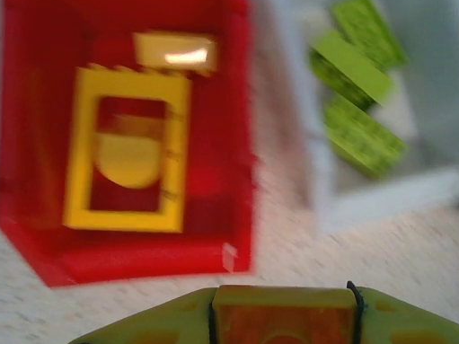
Query: how long is the thing, the small block
Give it in inches. Leave out the unit.
Result: 2.0
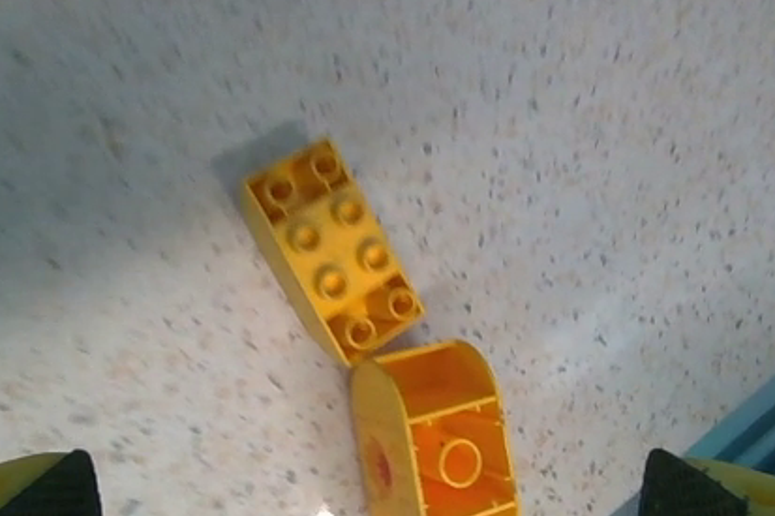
Query: how long is the thing, the orange studded brick
Give it in inches. Leave out the unit.
Result: 2.5
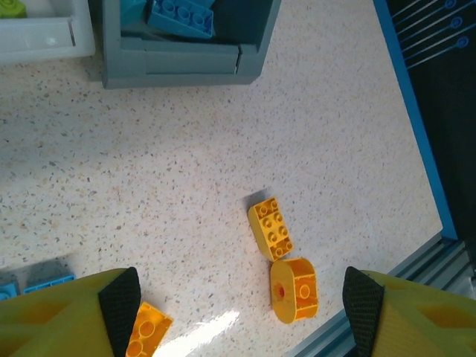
Query: how long is the thing, the rectangular brick at column 271, row 227
Give it in inches. Leave out the unit.
Result: 2.5
